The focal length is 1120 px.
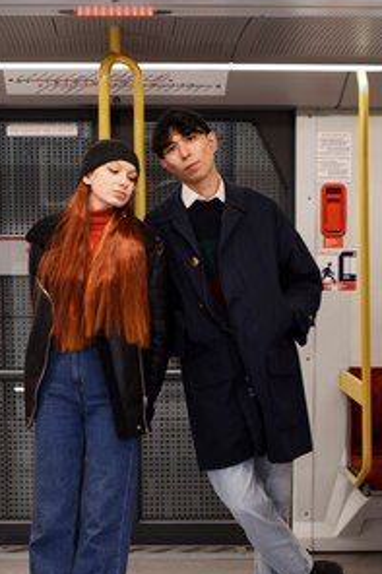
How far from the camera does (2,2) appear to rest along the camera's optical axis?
12.0 ft

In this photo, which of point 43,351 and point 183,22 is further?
point 183,22

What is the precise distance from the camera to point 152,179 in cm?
514

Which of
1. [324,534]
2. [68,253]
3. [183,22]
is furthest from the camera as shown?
[324,534]

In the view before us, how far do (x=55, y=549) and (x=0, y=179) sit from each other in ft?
7.39

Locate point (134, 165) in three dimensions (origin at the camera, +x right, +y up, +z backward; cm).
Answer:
(-17, 36, -333)

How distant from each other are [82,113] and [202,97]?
0.56m

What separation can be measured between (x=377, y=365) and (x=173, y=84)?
1.59 meters

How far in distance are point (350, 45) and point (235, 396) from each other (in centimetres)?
159

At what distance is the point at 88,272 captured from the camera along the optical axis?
328cm

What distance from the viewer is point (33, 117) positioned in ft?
16.7

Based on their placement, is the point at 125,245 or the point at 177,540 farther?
the point at 177,540

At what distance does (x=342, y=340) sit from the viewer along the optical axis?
518 centimetres

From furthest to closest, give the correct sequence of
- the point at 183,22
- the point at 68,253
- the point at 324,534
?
the point at 324,534 > the point at 183,22 > the point at 68,253

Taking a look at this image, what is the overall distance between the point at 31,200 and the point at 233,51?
1203 mm

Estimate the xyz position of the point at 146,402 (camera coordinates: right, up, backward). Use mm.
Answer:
(-137, -354, -3411)

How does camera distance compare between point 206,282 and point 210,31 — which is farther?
point 210,31

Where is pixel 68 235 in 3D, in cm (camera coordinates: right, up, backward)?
(-36, 15, -331)

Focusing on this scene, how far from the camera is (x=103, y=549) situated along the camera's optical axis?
3.31 meters

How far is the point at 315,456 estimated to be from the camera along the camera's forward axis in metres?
5.12

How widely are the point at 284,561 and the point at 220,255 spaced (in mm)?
1056

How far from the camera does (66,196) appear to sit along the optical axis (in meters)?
5.18

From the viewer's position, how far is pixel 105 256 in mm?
3260
